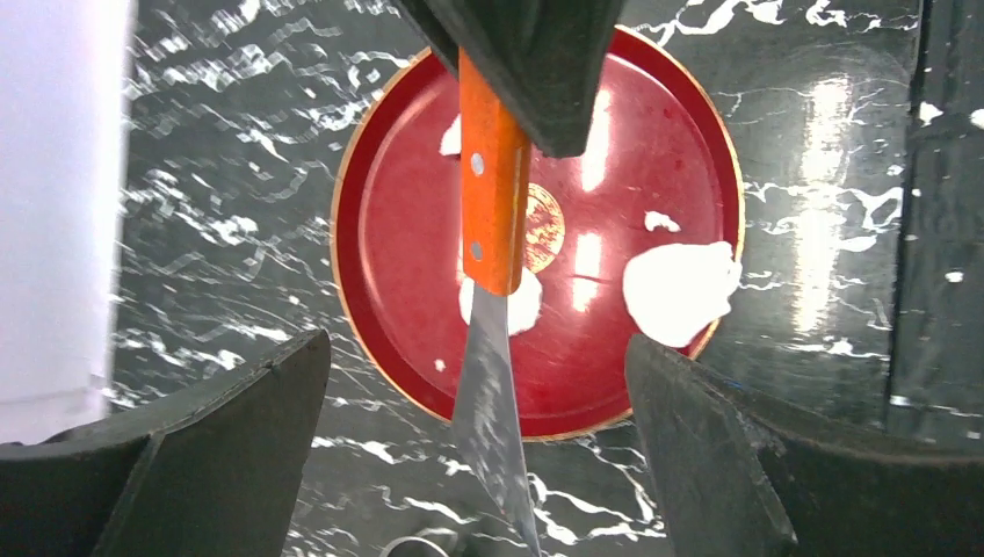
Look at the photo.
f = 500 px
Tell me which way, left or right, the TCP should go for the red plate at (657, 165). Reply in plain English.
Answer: For alignment with the red plate at (657, 165), the direction of travel is right.
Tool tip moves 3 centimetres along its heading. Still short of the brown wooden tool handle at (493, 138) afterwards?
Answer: Yes.
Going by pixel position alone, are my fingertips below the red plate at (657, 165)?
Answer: Yes.
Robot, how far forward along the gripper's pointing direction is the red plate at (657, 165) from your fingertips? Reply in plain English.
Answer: Only counting the approach direction, the red plate at (657, 165) is forward of the fingertip plane by 0.197 metres.
